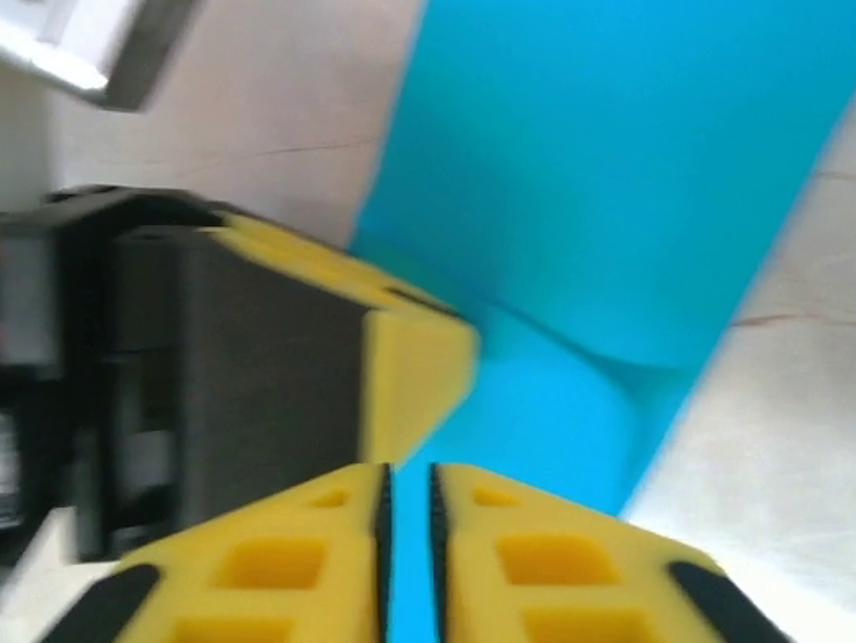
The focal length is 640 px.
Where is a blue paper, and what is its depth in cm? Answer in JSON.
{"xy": [648, 43], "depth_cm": 13.6}
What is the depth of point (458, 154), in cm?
16.1
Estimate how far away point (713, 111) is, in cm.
13.0
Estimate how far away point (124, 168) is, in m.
0.231
